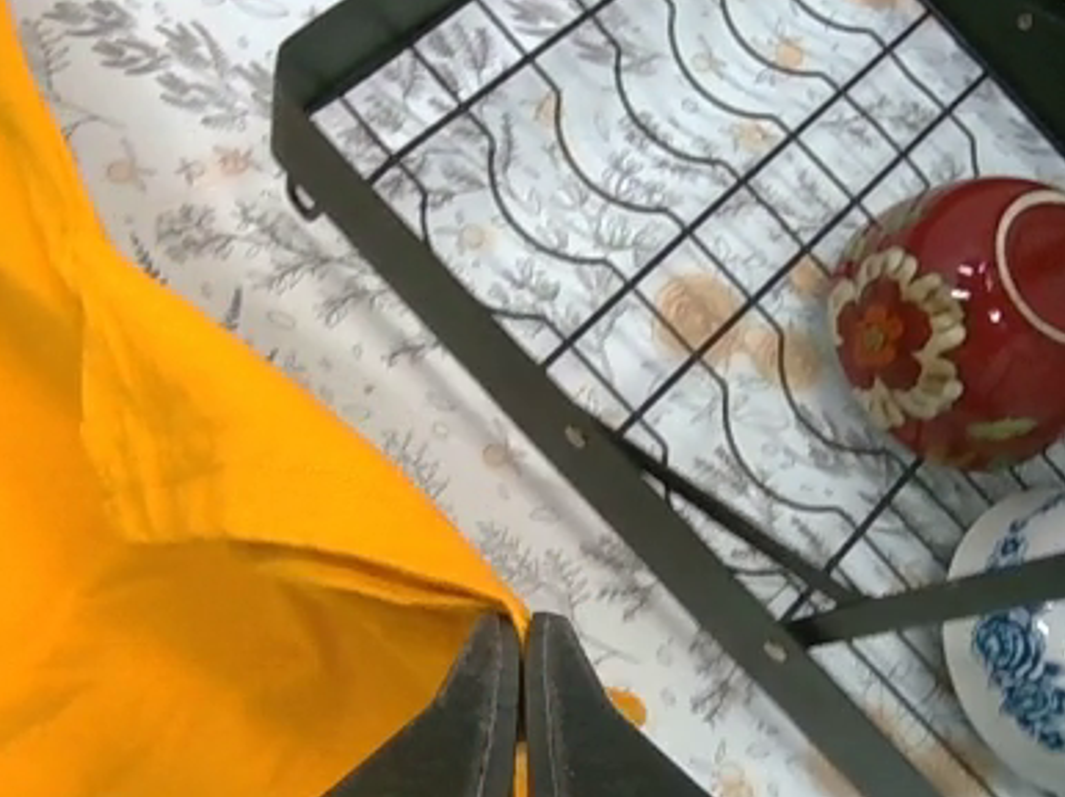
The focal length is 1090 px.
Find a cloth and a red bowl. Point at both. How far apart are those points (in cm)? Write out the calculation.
Cloth: at (17, 550), depth ≈ 36.5 cm
Red bowl: at (972, 351), depth ≈ 37.6 cm
Gap across the image ≈ 33.4 cm
Depth gap = 37.6 - 36.5 = 1.1 cm
Straight-line distance = sqrt(gap across the image^2 + depth gap^2) = sqrt(33.4^2 + 1.1^2) = 33.4 cm
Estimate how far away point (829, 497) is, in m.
0.431
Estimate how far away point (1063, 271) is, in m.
0.375
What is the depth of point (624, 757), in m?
0.093
